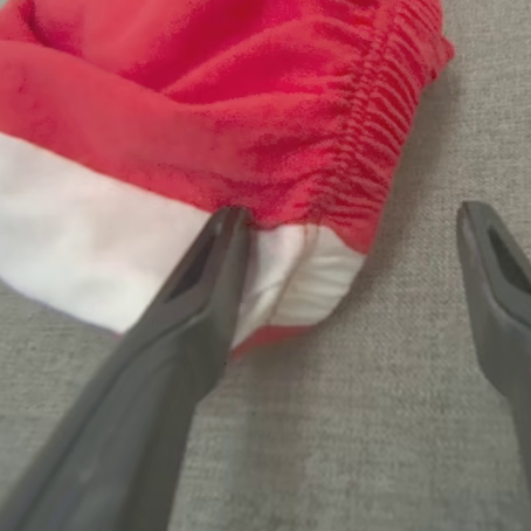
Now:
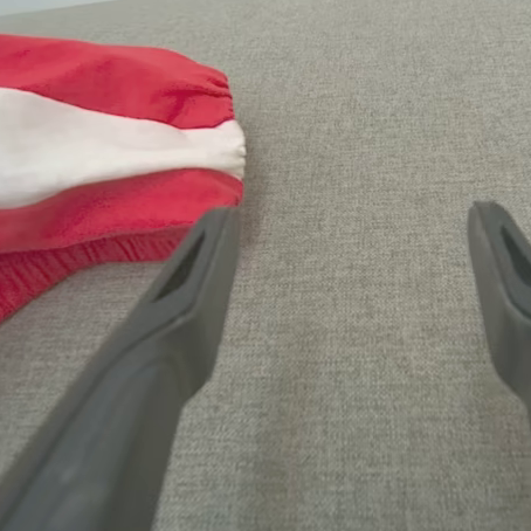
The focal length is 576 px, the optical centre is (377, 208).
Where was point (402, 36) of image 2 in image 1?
out of view
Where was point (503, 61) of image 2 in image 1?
out of view
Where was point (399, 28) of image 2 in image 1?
out of view
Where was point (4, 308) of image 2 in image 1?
hidden
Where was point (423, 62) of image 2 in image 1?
out of view
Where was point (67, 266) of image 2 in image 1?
hidden
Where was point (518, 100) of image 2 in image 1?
out of view
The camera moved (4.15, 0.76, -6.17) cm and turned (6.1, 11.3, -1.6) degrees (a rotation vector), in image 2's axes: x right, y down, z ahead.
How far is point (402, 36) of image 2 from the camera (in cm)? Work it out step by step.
Match in image 1: out of view, so can't triangulate
Estimated depth ≈ 28.4 cm
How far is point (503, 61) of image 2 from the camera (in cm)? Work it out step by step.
Match in image 1: out of view, so can't triangulate
Estimated depth ≈ 25.5 cm
